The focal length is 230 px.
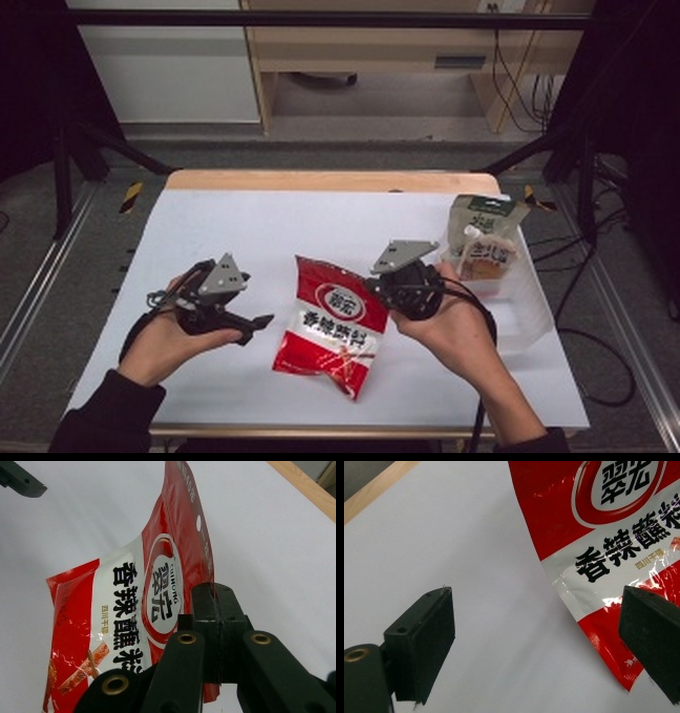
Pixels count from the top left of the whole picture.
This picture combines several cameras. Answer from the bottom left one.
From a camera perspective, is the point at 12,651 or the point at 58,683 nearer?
the point at 58,683

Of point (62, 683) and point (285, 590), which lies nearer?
point (62, 683)

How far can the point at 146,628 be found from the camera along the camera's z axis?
0.183 meters

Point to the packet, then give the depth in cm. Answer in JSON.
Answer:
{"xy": [126, 603], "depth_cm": 20.5}

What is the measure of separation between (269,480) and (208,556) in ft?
1.205

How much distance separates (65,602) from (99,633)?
1.99 inches

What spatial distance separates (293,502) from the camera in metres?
0.362

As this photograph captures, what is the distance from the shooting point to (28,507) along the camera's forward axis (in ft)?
1.024

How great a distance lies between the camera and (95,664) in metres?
0.191

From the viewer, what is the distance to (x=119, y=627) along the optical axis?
19.7cm

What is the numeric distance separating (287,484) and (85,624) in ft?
1.307

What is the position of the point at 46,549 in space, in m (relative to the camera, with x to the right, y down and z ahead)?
(-0.143, -0.044, 0.284)

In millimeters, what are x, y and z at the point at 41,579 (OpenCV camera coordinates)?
(-139, -9, 265)

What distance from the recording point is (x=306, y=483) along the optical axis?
420 millimetres

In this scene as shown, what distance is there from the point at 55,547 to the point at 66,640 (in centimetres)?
13.3

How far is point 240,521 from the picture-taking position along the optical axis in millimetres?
332

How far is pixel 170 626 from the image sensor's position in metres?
0.159

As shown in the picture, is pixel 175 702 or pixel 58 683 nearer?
pixel 175 702
